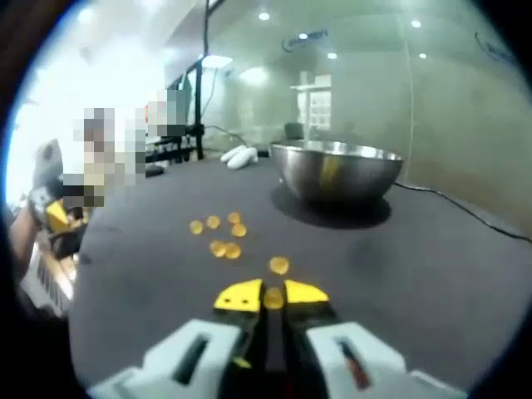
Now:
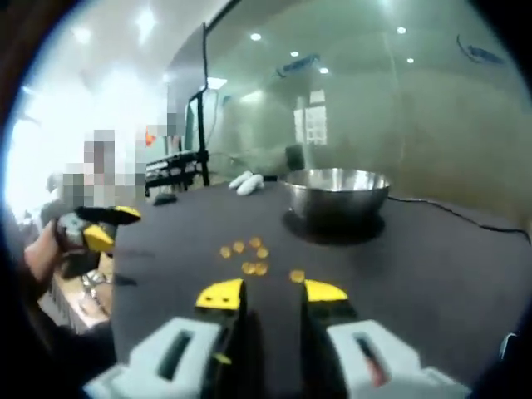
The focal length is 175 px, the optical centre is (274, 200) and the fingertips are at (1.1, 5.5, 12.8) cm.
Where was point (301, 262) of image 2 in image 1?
[287, 246]
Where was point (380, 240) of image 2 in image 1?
[382, 228]
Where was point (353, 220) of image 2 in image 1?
[355, 198]
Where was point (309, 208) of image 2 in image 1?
[304, 178]
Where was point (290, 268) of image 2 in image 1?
[271, 254]
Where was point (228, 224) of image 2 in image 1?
[209, 198]
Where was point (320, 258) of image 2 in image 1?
[310, 242]
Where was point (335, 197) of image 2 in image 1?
[336, 164]
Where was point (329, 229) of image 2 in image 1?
[325, 209]
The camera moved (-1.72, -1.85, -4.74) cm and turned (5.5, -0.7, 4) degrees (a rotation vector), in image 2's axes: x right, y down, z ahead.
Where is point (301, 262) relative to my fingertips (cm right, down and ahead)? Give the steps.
Match in image 1: (287, 246)
Lens distortion: small
With the camera's turn undone = (287, 246) rotated by (-5.5, 0.7, -4) degrees = (293, 263)
Shift in x = 293 − 301 = -8 px, too small to triangulate
Depth by eye ≈ 22.1 cm
Right of the camera ≈ 3.7 cm
Down from the camera ≈ 8.3 cm
Offset = (right, down, depth) − fingertips = (3.7, 8.3, 22.1) − (1.1, 5.5, 12.8) = (2.6, 2.8, 9.3) cm
Between the fingers? no
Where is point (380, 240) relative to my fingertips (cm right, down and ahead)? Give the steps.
Match in image 1: (382, 228)
Lens distortion: too large to triangulate
Depth by eye ≈ 24.3 cm
Right of the camera ≈ 17.4 cm
Down from the camera ≈ 6.5 cm
Offset = (right, down, depth) − fingertips = (17.4, 6.5, 24.3) − (1.1, 5.5, 12.8) = (16.3, 1.0, 11.5) cm
Between the fingers? no
